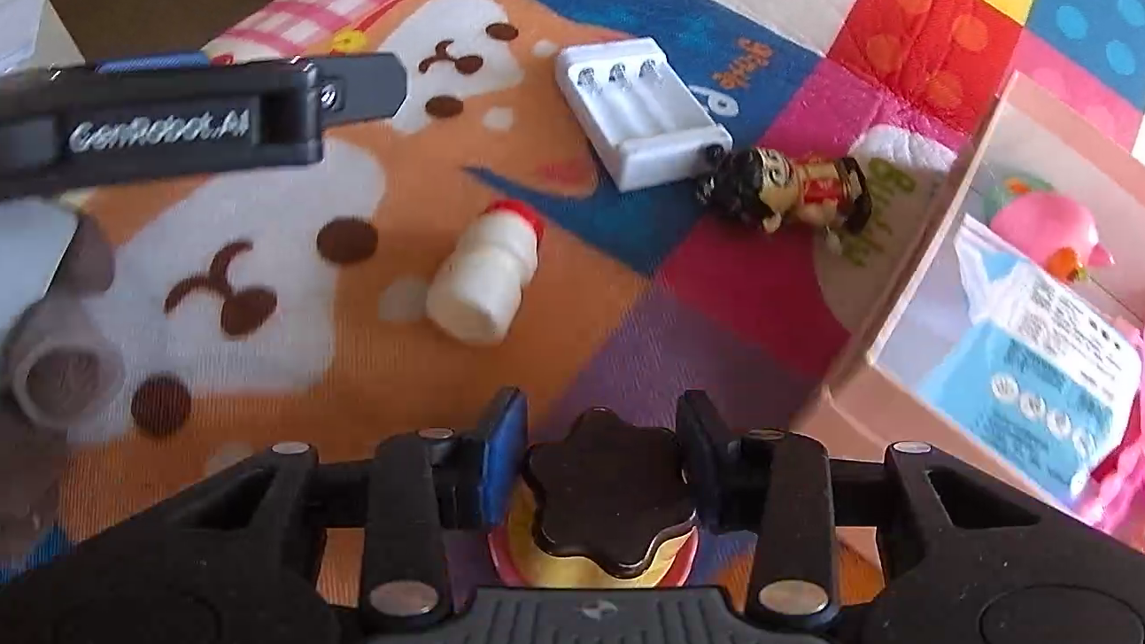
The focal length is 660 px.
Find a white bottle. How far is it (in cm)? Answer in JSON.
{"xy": [475, 297], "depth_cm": 19.0}
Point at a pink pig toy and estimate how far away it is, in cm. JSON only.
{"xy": [1040, 221], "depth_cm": 21.9}
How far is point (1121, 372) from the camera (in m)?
0.165
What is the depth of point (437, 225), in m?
0.233
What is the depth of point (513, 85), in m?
0.289
